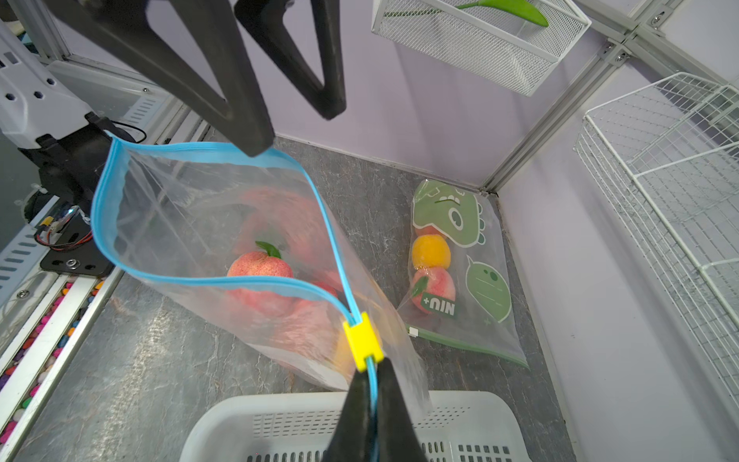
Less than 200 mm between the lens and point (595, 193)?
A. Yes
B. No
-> B.
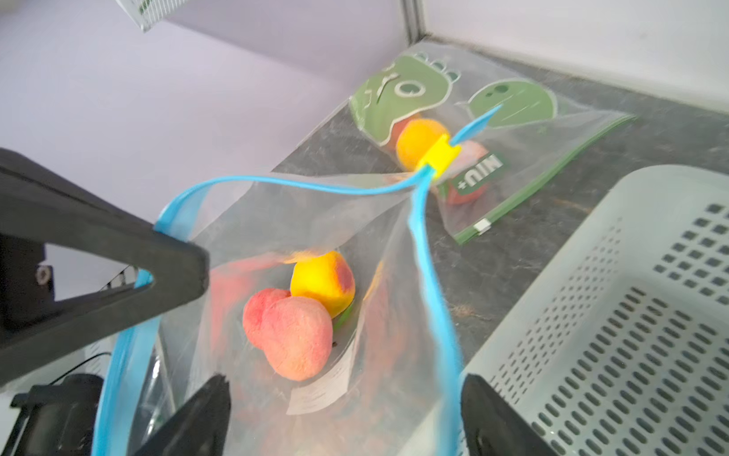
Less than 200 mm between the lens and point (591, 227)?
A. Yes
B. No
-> B.
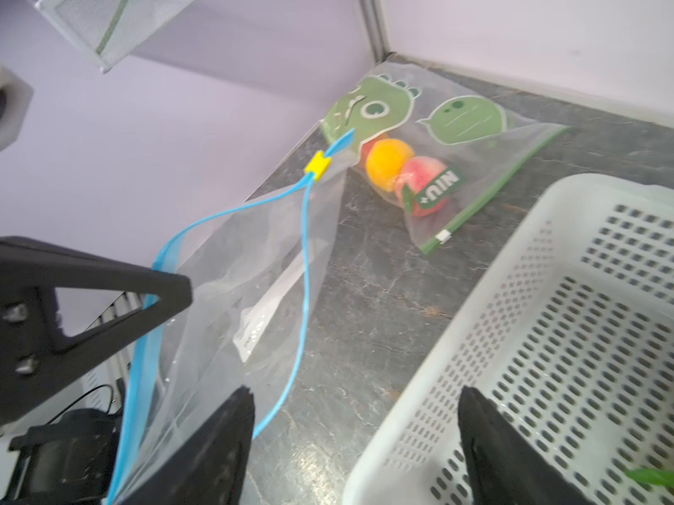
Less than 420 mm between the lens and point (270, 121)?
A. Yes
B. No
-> B.
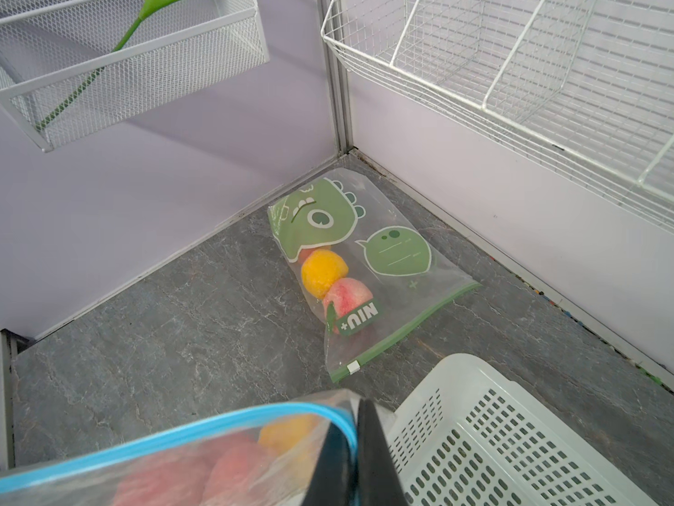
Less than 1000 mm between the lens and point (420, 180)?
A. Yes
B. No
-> A.
